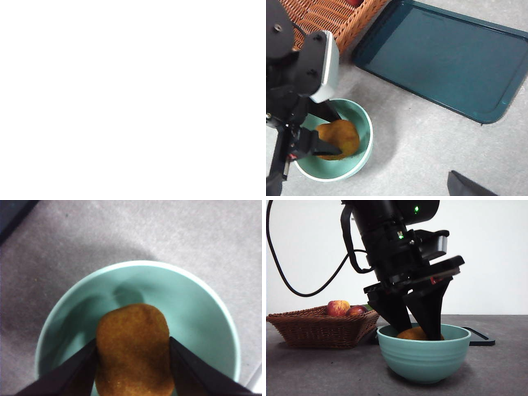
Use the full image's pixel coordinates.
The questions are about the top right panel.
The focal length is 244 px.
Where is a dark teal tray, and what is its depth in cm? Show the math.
Location: (442, 56)
Edge pixels: (376, 20), (520, 85)
Size in pixels = sqrt((520 - 376)^2 + (85 - 20)^2) = 158 px
Physical size: about 27.0 cm
Distance from the camera = focal length * physical size / size in pixels = 244 * 27.0 / 158 = 41.7 cm
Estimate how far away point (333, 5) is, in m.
0.507
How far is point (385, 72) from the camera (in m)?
0.416
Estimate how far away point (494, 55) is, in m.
0.375
